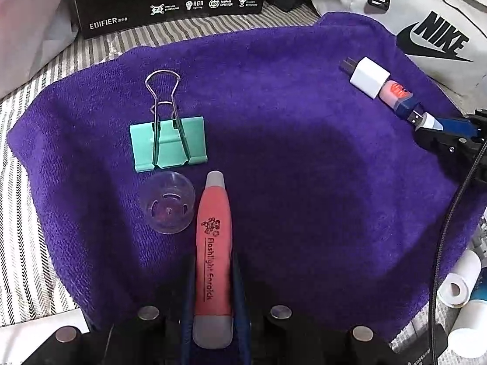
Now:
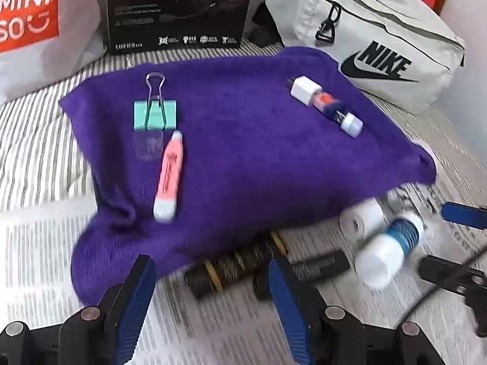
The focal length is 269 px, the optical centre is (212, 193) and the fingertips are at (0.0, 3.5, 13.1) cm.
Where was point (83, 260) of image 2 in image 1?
out of view
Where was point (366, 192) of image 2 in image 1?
[467, 240]
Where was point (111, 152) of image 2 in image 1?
[100, 224]
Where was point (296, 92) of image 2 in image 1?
[358, 81]
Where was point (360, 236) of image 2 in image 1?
[460, 301]
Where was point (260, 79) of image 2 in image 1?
[305, 60]
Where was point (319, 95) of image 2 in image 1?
[388, 85]
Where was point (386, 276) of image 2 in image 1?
[482, 347]
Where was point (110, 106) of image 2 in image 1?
[89, 136]
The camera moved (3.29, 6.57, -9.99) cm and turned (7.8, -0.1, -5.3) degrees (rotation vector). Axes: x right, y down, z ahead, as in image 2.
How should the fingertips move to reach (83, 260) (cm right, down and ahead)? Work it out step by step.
Same point in image 1: out of view, so can't triangulate
Depth ~ 14.4 cm
Right of the camera ~ -7.7 cm
Down from the camera ~ 4.0 cm
Offset = (right, down, depth) - fingertips = (-7.7, 4.0, 14.4) - (0.0, 3.5, 13.1) = (-7.7, 0.5, 1.3) cm
Between the fingers? no
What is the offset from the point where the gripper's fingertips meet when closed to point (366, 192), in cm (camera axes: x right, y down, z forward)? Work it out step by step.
Same point in image 1: (467, 240)
Lens distortion: too large to triangulate
Depth ~ 21.7 cm
Right of the camera ~ 14.1 cm
Down from the camera ~ -0.1 cm
Offset = (right, down, depth) - fingertips = (14.1, -0.1, 21.7) - (0.0, 3.5, 13.1) = (14.1, -3.6, 8.6) cm
Between the fingers? no
